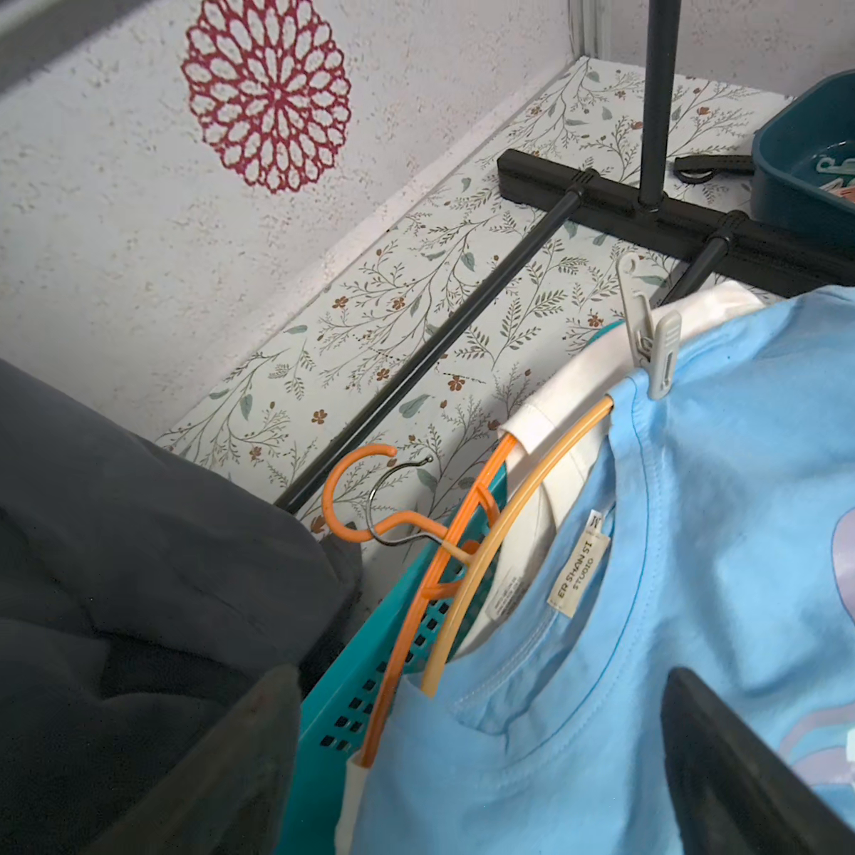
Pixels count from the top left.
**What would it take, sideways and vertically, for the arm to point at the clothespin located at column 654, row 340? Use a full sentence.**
Getting the TCP in line with the clothespin located at column 654, row 340 takes 8.0 centimeters right and 1.6 centimeters up.

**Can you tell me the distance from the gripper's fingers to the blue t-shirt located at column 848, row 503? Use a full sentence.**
The blue t-shirt lies roughly 18.7 centimeters from the fingertips.

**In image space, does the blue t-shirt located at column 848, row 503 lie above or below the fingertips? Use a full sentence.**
In the image, the blue t-shirt located at column 848, row 503 is above the fingertips.

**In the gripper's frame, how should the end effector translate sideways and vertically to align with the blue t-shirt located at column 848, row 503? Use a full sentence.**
The sideways and vertical offset from the gripper's axis to the blue t-shirt located at column 848, row 503 is 15.2 centimeters right and 3.2 centimeters down.

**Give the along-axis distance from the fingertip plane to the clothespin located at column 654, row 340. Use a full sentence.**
Ignoring sideways offset, the clothespin located at column 654, row 340 is ahead of the fingertips along the gripper's pointing direction by 16.5 centimeters.

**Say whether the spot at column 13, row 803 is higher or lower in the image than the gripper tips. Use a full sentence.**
The spot at column 13, row 803 is lower in the image.

